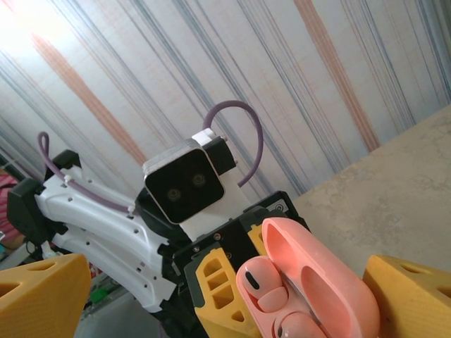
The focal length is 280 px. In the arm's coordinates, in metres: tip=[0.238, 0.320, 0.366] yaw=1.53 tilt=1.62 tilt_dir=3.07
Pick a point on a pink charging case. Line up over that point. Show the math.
Pink charging case: pixel (325, 291)
Spot straight below the gripper: (264, 313)
Error right in the image ~ 0.025 m
Error up in the image ~ -0.005 m (as if seen from straight overhead; perspective puts the point's pixel above the landing spot)
Image right, in the arm's axes = (cos(yaw), sin(yaw)) = (cos(1.53), sin(1.53)) = (0.041, 0.999)
Image up, in the arm's axes = (-sin(yaw), cos(yaw)) = (-0.999, 0.041)
Move = error right * image right + error up * image up = 0.025 * (0.041, 0.999) + (-0.005) * (-0.999, 0.041) = (0.006, 0.025) m
New position = tip + move = (0.238, 0.320) + (0.006, 0.025) = (0.244, 0.345) m
Length of the move = sqrt(0.006**2 + 0.025**2) = 0.026 m
Already lined up (within 0.02 m)? 0.026 >= 0.02, so no
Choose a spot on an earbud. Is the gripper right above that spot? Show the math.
Earbud: pixel (262, 281)
Spot straight below the gripper: (264, 313)
Error right in the image ~ 0.004 m
Error up in the image ~ 0.009 m
Image right, in the arm's axes = (cos(yaw), sin(yaw)) = (cos(1.53), sin(1.53)) = (0.041, 0.999)
Image up, in the arm's axes = (-sin(yaw), cos(yaw)) = (-0.999, 0.041)
Move = error right * image right + error up * image up = 0.004 * (0.041, 0.999) + 0.009 * (-0.999, 0.041) = (-0.009, 0.004) m
New position = tip + move = (0.238, 0.320) + (-0.009, 0.004) = (0.229, 0.324) m
Length of the move = sqrt((-0.009)**2 + 0.004**2) = 0.010 m
Lined up (within 0.02 m)? 0.010 < 0.02, so yes
